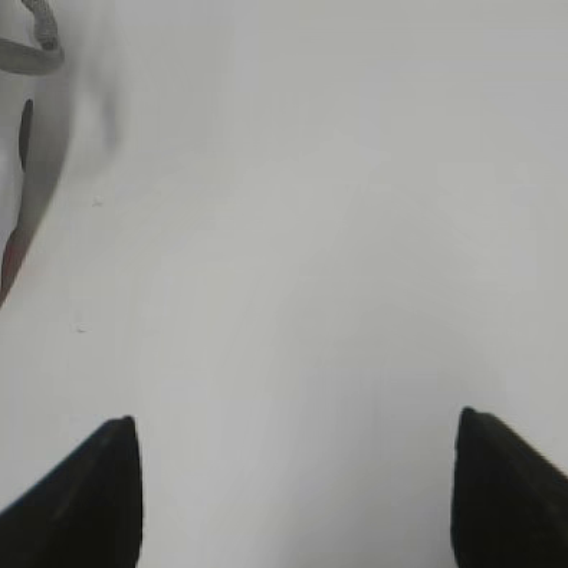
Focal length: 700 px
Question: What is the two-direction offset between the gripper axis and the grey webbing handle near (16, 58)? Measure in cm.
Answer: Move the gripper 13.8 centimetres left and 4.4 centimetres up.

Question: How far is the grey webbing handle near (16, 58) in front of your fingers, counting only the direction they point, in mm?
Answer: Looks like 295 millimetres.

